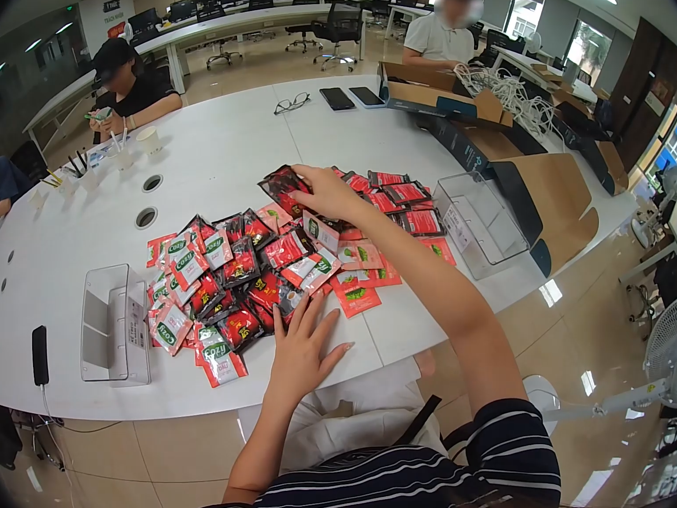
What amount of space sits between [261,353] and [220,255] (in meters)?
0.178

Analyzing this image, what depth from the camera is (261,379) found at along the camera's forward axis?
1.163ft

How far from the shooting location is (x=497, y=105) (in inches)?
24.02

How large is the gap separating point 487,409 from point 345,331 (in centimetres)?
24.4

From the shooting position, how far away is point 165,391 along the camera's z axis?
32.5cm

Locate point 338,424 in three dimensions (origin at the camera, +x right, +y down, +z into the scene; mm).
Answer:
(-1, 357, 484)

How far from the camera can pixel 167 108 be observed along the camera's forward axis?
76.5 cm

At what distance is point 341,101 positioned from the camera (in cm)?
76.8

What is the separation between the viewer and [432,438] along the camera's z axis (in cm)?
44.3

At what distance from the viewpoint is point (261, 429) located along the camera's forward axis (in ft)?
1.028

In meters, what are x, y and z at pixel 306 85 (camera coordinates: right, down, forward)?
(-0.120, -0.615, 0.844)

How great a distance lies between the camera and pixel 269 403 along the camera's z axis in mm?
324

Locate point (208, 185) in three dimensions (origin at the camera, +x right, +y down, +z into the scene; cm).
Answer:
(-29.8, -15.5, 55.5)

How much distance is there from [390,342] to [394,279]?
4.32 inches

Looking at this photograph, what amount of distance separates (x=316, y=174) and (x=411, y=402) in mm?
523

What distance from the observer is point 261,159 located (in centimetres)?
60.5

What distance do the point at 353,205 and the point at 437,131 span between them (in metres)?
0.512

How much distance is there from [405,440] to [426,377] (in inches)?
6.48
